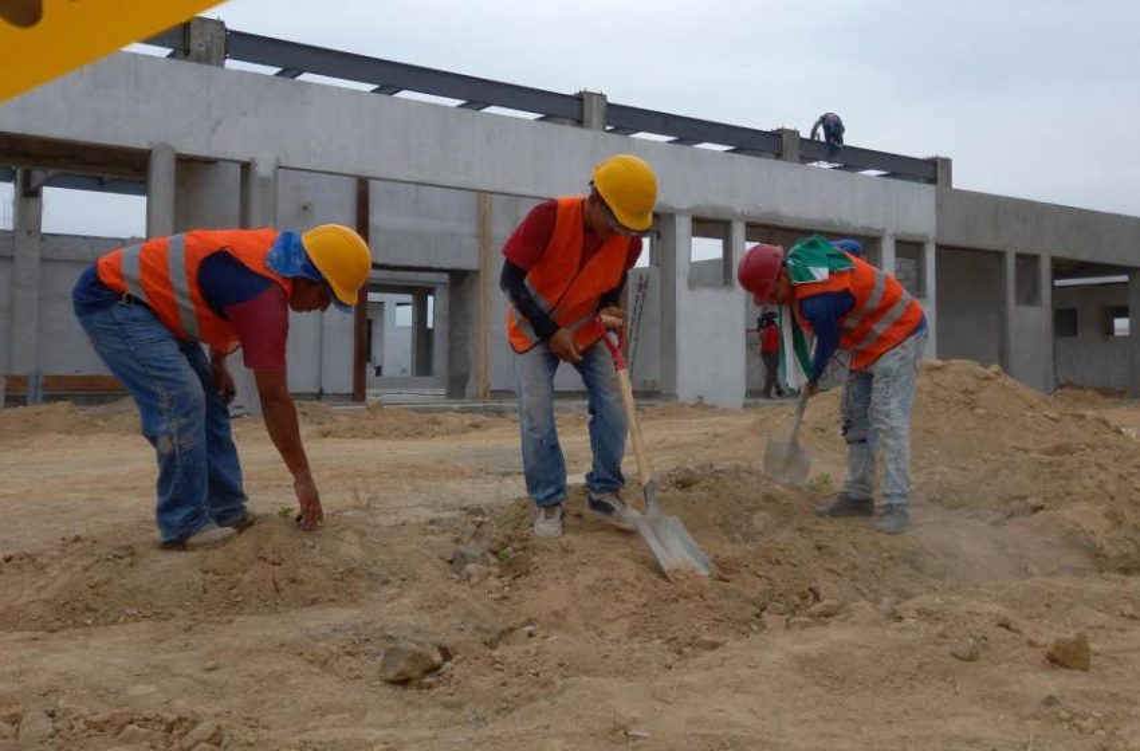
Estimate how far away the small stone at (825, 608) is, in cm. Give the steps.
Endpoints: (806, 610), (843, 607)
True size: about 11.9 cm
Size in the image = sqrt((843 - 806)^2 + (610 - 607)^2) = 37 px
Focal length: about 1060 px
Depth = focal length * true size / size in the image = 1060 * 11.9 / 37 = 340.9 cm
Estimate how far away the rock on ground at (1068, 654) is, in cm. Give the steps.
Endpoints: (1045, 653), (1091, 653)
True size: about 12.2 cm
Size in the image = 1091 - 1045 = 46 px
Depth = focal length * true size / size in the image = 1060 * 12.2 / 46 = 281.1 cm
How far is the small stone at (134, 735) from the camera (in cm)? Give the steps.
Endpoints: (116, 737), (153, 737)
True size: about 8.0 cm
Size in the image = 153 - 116 = 37 px
Depth = focal length * true size / size in the image = 1060 * 8.0 / 37 = 229.2 cm
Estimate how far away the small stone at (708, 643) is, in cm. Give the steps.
Endpoints: (693, 642), (726, 642)
True size: about 9.6 cm
Size in the image = 726 - 693 = 33 px
Depth = focal length * true size / size in the image = 1060 * 9.6 / 33 = 308.4 cm
